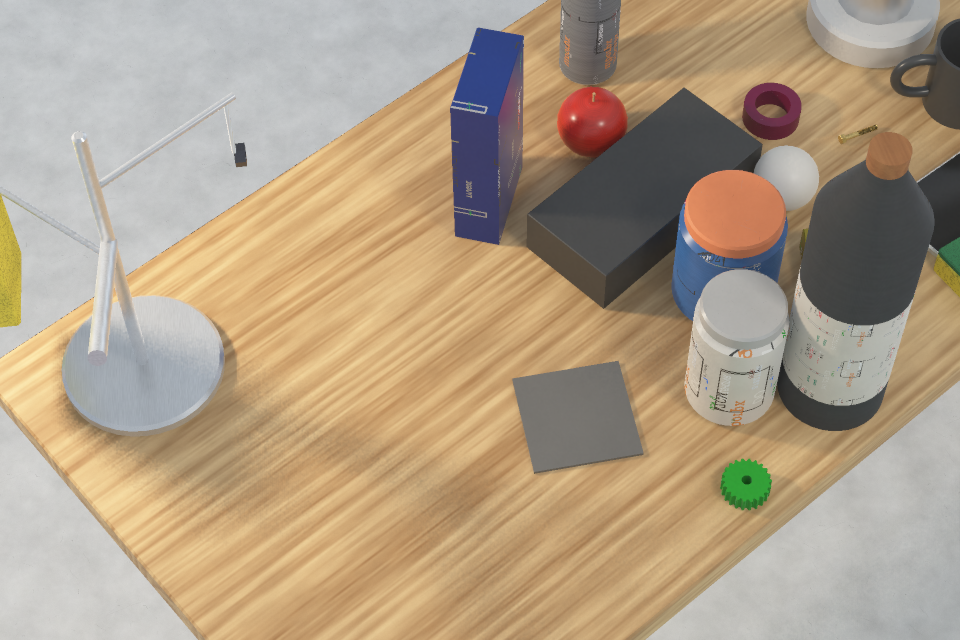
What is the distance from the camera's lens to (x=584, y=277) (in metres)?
1.67

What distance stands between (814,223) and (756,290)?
10.9 centimetres

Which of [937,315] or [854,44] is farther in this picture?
[854,44]

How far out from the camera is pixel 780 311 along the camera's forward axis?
152.5cm

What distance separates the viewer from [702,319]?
1.53m

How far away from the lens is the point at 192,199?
269.0 cm

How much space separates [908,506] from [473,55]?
1059mm

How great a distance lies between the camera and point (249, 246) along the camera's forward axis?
172.3 cm

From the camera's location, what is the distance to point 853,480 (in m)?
2.44

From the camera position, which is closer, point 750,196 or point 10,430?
point 750,196

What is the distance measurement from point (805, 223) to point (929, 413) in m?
0.83

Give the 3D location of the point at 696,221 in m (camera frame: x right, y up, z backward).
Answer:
(0.173, 0.079, -1.585)

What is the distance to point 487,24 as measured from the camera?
286.0cm

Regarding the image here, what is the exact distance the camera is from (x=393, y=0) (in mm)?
2888

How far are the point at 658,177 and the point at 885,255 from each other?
12.68 inches

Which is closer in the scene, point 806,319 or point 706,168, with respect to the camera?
point 806,319

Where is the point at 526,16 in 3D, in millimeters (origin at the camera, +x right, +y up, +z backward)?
(44, 286, -1868)
